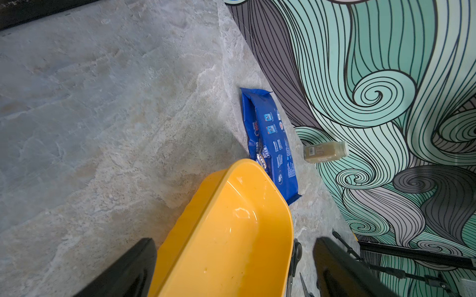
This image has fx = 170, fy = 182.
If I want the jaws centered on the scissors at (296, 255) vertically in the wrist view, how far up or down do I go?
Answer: Down: 10.5 inches.
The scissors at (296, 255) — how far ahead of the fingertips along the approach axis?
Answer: Roughly 6.6 inches.
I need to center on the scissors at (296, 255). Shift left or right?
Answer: Right.
